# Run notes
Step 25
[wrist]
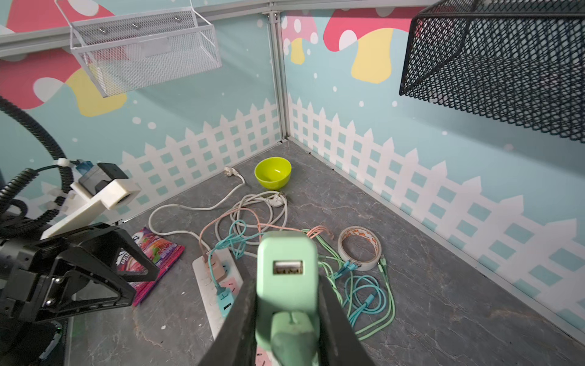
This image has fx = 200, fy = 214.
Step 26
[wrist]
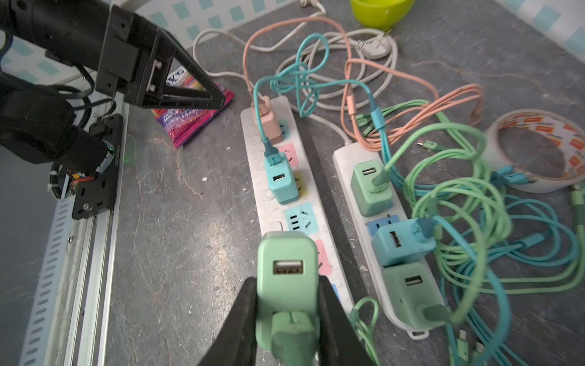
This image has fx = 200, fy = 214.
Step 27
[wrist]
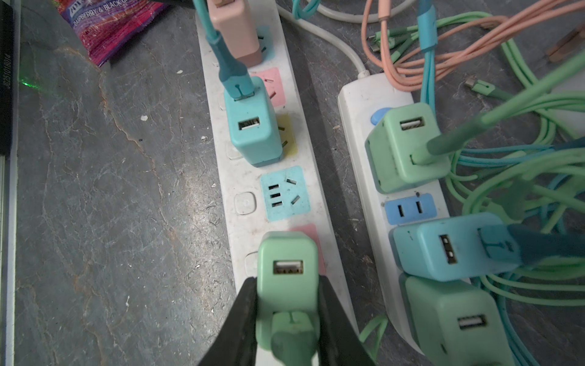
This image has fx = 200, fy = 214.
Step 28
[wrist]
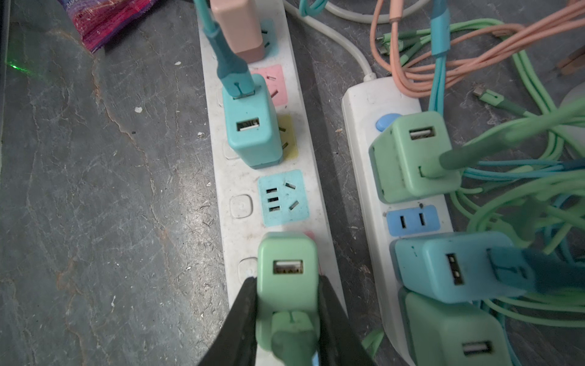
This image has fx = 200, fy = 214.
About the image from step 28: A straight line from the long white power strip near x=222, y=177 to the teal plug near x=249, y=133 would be 0.059 m long.
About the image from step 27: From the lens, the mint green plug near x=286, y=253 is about 0.085 m away.
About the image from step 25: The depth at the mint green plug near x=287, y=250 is 0.086 m.
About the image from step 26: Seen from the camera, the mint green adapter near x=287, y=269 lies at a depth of 0.085 m.
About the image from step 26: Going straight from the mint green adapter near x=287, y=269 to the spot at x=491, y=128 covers 0.305 m.
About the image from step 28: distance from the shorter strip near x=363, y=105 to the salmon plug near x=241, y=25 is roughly 0.103 m
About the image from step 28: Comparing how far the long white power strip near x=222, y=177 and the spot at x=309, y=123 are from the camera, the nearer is the long white power strip near x=222, y=177.
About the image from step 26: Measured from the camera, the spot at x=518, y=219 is 0.222 m away.
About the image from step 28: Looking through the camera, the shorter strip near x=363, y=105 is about 0.158 m away.
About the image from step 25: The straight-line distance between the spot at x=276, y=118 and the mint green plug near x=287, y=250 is 0.801 m.
